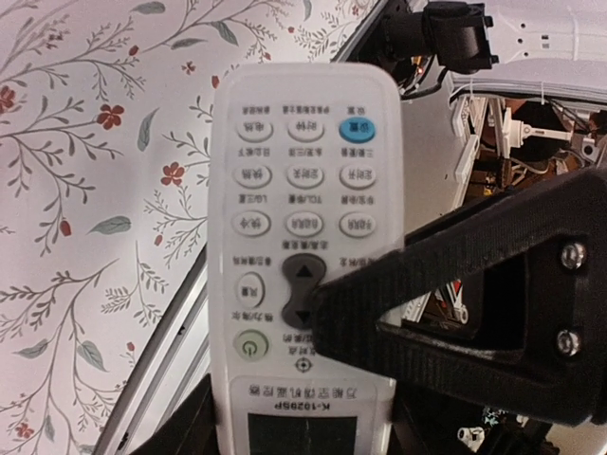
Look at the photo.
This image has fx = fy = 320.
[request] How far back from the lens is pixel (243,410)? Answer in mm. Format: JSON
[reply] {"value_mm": 72}
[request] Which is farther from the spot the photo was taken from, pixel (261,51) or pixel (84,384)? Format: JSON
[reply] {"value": "pixel (261,51)"}
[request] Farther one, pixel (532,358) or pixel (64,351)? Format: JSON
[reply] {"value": "pixel (64,351)"}
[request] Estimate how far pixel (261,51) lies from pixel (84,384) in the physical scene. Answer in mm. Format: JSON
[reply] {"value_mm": 309}
